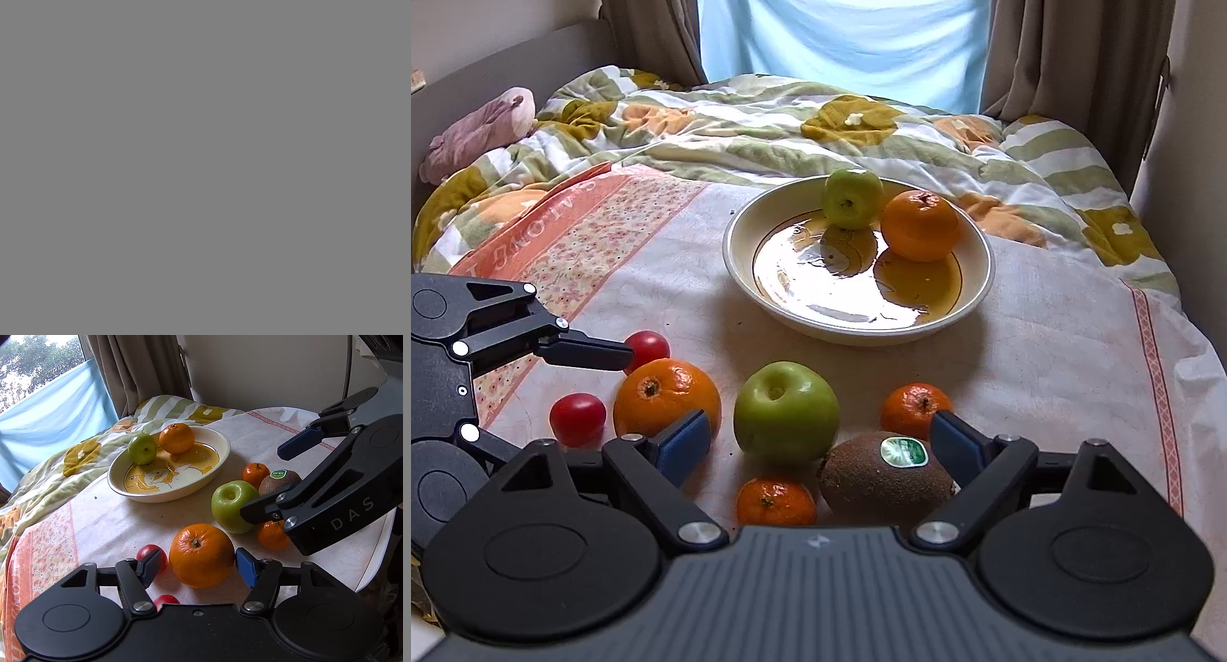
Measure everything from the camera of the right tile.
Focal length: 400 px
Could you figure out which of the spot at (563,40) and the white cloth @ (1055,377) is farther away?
the spot at (563,40)

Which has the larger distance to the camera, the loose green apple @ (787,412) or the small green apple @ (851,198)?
the small green apple

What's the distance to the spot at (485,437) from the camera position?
0.102 meters

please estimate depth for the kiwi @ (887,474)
0.161 meters

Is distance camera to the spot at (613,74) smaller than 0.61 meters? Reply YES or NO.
NO

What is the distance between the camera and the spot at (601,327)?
0.268 meters

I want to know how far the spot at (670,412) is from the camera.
0.177 meters

